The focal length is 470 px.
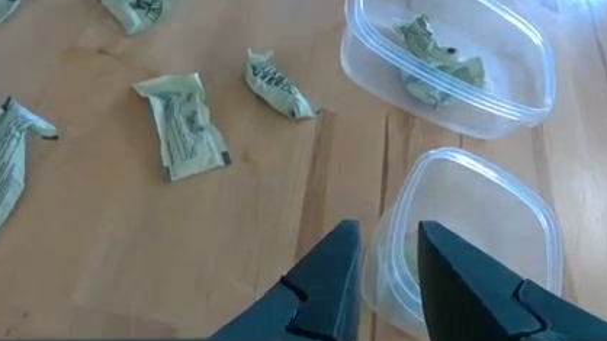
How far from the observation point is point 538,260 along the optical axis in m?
0.226

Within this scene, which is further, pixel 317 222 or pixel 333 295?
pixel 317 222

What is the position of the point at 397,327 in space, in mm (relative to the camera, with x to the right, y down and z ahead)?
(47, 77, 232)

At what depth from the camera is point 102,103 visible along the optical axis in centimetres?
23.8

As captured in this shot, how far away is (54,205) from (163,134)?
0.055 meters

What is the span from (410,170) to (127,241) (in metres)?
0.158

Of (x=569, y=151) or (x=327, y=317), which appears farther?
(x=569, y=151)

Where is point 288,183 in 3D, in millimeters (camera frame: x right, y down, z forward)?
(-7, 7, 251)

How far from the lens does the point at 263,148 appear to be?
256 mm

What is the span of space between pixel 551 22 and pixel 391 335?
0.343 m

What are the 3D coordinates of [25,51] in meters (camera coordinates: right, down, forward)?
(-0.131, -0.056, 0.238)

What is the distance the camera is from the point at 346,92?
29.3cm

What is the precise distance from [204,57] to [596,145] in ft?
0.992

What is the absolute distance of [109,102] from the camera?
0.240 meters

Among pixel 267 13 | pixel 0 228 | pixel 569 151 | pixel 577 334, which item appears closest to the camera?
pixel 577 334

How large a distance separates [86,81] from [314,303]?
0.695 ft

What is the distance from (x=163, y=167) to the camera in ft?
0.765

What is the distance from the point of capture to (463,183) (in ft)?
0.744

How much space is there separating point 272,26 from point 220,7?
33mm

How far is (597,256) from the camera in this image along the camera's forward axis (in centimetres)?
30.0

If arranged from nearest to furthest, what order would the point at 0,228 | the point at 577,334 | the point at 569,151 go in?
1. the point at 577,334
2. the point at 0,228
3. the point at 569,151

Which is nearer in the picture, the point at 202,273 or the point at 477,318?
the point at 477,318

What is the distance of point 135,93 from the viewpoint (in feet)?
0.808
